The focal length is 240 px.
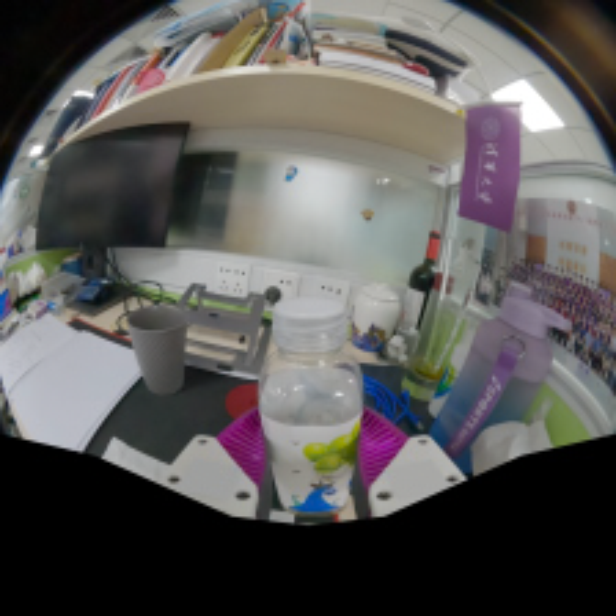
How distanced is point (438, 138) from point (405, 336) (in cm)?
39.9

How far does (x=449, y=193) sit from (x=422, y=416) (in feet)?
1.59

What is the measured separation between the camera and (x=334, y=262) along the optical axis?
1.843ft

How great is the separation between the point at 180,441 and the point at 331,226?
19.98 inches

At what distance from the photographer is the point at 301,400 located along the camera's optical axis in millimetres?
92

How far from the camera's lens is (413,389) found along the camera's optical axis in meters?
0.36

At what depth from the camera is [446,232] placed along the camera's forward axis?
47.4 centimetres

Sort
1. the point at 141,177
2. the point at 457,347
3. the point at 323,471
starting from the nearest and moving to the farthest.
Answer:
1. the point at 323,471
2. the point at 457,347
3. the point at 141,177

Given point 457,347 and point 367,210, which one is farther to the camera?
point 367,210

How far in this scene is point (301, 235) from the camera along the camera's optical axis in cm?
54.3

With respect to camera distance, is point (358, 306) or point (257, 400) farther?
point (358, 306)

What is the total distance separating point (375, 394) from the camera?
1.149 ft

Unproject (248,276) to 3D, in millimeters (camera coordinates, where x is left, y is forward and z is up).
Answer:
(139, 537, 70)

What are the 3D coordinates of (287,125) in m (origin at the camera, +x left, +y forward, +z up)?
(0.050, 0.423, 0.408)

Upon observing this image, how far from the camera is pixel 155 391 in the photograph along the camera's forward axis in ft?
0.84

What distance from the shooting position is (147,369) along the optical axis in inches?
9.38

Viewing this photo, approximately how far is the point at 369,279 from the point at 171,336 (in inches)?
17.43

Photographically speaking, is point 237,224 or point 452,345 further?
point 237,224

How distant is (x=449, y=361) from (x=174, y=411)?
0.38 m

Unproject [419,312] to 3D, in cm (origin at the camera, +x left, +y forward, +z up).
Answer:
(-23.4, 47.6, -1.2)

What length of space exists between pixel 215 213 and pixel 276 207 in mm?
153

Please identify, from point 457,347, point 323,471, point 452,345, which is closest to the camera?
point 323,471

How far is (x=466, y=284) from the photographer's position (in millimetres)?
314
